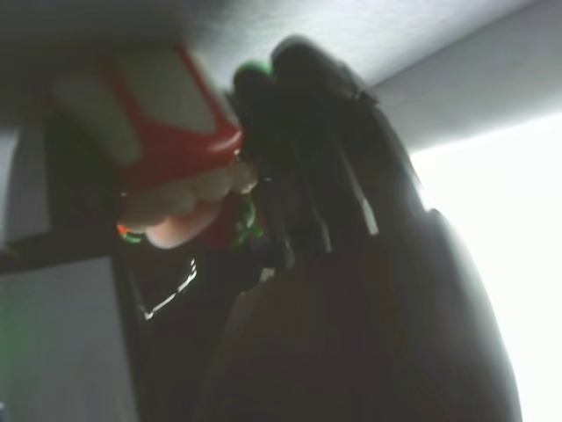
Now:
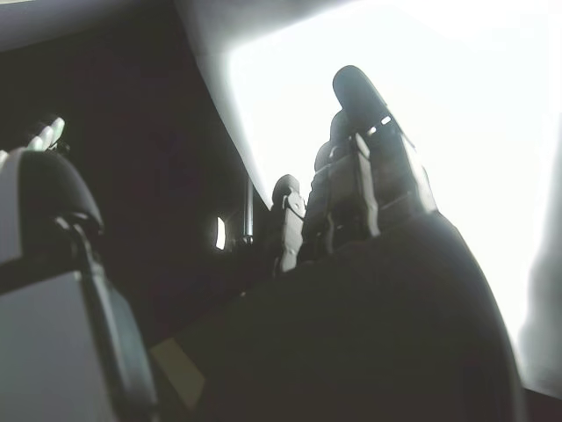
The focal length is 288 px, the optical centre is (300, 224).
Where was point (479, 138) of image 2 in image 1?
out of view
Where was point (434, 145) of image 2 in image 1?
[538, 281]
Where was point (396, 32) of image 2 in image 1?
[471, 175]
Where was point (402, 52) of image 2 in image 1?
[481, 191]
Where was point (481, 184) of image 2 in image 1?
out of view
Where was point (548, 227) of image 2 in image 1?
out of view
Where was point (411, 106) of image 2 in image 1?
[501, 241]
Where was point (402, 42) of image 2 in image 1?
[479, 183]
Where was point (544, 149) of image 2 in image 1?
out of view
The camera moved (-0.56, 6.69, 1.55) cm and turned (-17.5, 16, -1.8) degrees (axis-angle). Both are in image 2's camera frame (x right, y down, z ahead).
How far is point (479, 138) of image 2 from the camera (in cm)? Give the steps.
In image 1: out of view, so can't triangulate
Depth ≈ 35.9 cm
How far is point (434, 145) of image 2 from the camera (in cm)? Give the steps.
In image 1: (538, 281)
Lens distortion: small
With the camera's turn undone = (538, 281) rotated by (17.5, -16, 1.8) degrees = (423, 195)
Parallax in y = 195 - 145 = 50 px
Pixels from centre = 195 - 224 = -29 px
Depth = (focal length * move down - pixels from centre * move ahead) / parallax = (288 * 6.69 - (-29) * 1.55) / 50 = (1926.72 - (-44.95)) / 50 = 1971.67 / 50 = 39.4 cm
